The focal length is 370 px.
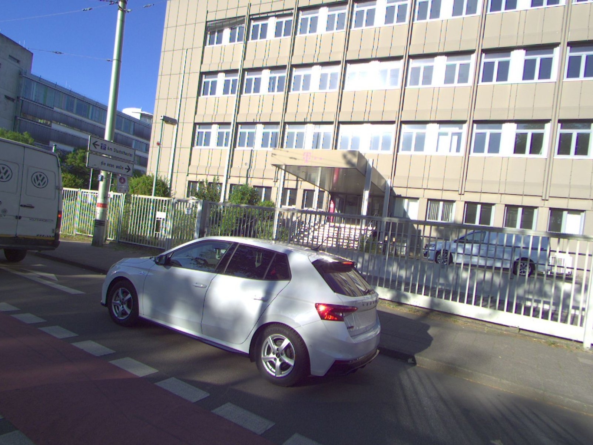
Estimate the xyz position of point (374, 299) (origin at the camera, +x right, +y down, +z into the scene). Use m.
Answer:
(0.88, 0.84, 4.16)

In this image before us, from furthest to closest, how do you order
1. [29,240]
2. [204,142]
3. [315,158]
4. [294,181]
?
[204,142], [294,181], [315,158], [29,240]

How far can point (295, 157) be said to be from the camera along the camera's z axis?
18981 millimetres

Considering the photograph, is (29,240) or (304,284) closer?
(304,284)

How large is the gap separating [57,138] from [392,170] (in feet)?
213

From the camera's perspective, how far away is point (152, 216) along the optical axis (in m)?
13.8

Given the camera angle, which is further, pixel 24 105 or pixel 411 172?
pixel 24 105

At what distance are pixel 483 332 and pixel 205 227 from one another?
27.8 feet

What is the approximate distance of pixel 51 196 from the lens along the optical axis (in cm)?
811

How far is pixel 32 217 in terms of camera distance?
305 inches

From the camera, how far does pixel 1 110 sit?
57.8 meters

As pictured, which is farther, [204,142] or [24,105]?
[24,105]

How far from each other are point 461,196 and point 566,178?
5.83 meters

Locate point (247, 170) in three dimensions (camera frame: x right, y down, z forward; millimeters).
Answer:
(-4210, -4296, 31625)

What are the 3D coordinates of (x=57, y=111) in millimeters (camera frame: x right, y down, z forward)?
(-43394, -19336, 65611)

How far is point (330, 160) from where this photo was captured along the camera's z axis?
18248 millimetres

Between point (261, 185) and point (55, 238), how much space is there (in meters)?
23.3

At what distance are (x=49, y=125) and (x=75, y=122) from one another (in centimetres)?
428

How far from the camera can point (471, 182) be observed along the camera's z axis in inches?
974

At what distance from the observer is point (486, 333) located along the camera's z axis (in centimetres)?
711

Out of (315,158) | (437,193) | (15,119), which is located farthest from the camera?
(15,119)

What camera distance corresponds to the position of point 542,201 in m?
23.1

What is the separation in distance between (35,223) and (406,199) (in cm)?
2328
